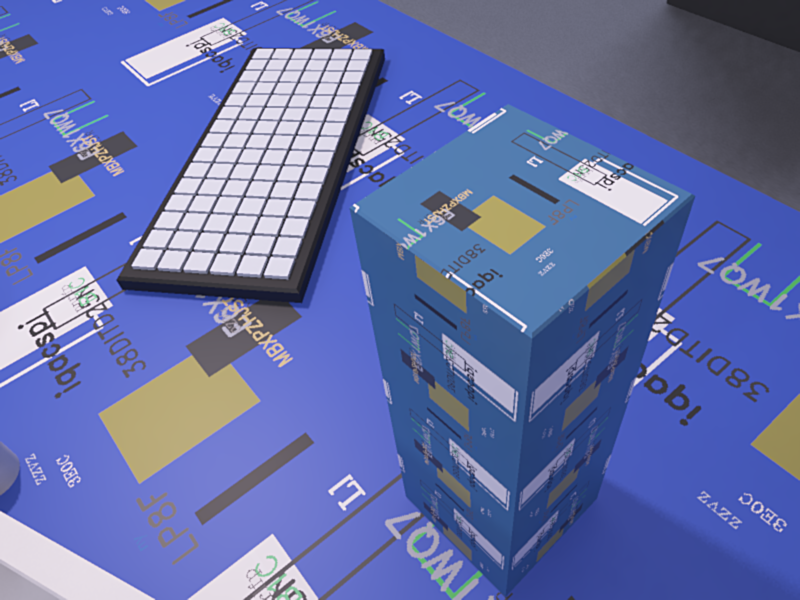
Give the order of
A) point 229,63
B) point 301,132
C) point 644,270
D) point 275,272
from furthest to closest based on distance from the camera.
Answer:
point 229,63, point 301,132, point 275,272, point 644,270

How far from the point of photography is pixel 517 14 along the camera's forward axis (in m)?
2.019

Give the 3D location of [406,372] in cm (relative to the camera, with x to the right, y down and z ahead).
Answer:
(0.2, 2.6, 23.4)

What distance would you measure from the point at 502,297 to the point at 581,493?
0.557 feet

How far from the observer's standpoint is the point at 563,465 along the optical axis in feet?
0.805

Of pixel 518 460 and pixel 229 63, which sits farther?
pixel 229 63

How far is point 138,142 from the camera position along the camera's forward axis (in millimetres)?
574

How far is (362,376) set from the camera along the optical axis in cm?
39.4

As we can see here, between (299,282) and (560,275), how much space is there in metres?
0.284

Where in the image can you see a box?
(513, 326)

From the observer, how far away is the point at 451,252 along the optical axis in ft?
0.575

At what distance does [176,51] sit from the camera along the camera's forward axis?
0.673 meters

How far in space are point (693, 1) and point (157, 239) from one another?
1943 mm

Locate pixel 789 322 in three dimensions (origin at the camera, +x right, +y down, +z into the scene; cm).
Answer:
(23.1, 1.3, 39.2)

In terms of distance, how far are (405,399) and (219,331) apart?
0.212 meters

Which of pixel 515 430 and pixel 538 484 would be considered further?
pixel 538 484

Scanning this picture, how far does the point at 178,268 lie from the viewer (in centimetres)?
44.4

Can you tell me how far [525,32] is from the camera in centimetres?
194.5
